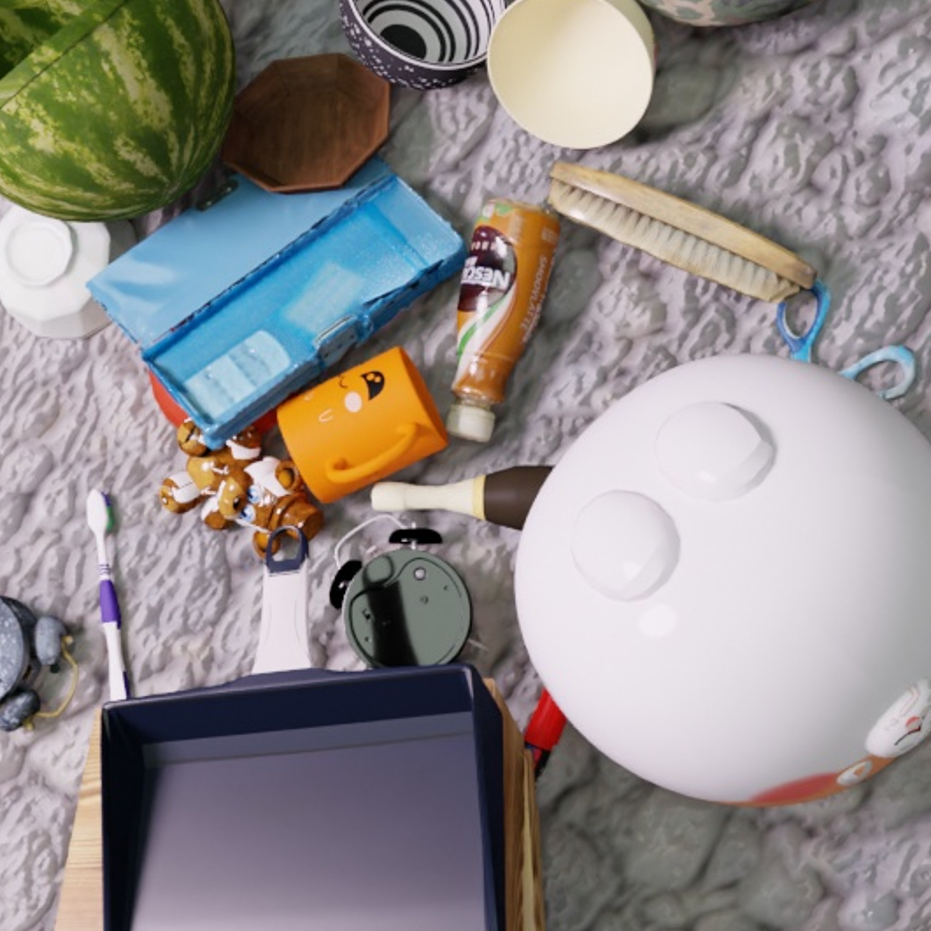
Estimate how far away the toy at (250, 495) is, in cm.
114.5
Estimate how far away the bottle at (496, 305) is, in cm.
112.1
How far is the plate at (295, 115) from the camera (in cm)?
117.2
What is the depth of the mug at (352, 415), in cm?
110.7
